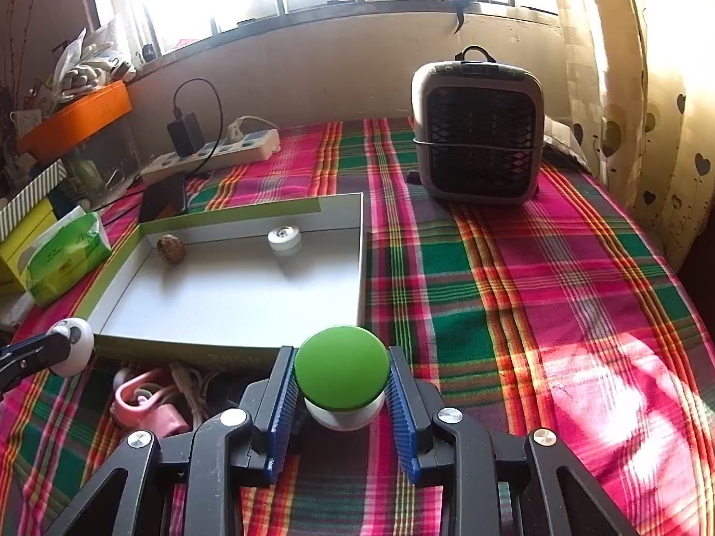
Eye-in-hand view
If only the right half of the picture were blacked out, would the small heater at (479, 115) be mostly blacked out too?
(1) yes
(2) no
1
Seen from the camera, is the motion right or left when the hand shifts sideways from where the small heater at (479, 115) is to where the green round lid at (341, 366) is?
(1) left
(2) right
1
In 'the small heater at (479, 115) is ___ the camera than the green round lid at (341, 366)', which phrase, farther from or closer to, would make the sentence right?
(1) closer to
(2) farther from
2
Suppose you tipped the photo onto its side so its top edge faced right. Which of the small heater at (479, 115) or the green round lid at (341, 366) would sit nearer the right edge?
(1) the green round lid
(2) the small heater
2
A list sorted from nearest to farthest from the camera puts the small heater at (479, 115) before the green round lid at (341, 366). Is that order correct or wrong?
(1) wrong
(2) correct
1
